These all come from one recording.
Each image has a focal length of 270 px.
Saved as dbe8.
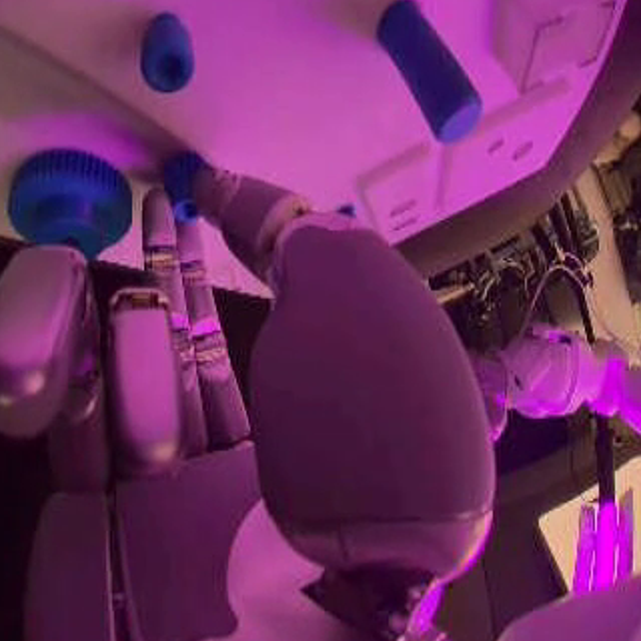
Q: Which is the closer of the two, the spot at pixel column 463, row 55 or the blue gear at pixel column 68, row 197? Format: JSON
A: {"estimate": "blue gear at pixel column 68, row 197"}
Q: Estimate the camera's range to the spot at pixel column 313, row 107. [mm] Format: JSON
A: {"estimate_mm": 95}
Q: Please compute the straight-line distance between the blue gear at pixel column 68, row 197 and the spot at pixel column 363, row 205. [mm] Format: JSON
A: {"estimate_mm": 188}
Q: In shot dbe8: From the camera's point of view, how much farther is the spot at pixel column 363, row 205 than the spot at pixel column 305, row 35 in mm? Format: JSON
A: {"estimate_mm": 137}
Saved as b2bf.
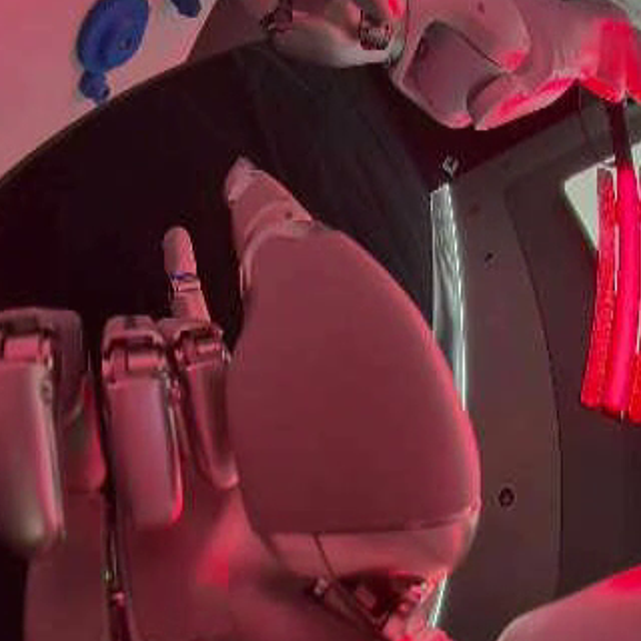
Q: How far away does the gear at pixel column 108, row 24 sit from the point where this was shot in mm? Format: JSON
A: {"estimate_mm": 94}
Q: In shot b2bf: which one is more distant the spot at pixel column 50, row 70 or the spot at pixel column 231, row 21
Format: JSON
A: {"estimate": "spot at pixel column 231, row 21"}
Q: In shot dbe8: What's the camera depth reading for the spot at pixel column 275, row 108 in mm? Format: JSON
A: {"estimate_mm": 88}
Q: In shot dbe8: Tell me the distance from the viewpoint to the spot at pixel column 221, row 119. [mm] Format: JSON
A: {"estimate_mm": 84}
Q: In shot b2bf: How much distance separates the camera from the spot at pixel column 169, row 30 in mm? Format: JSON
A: {"estimate_mm": 171}
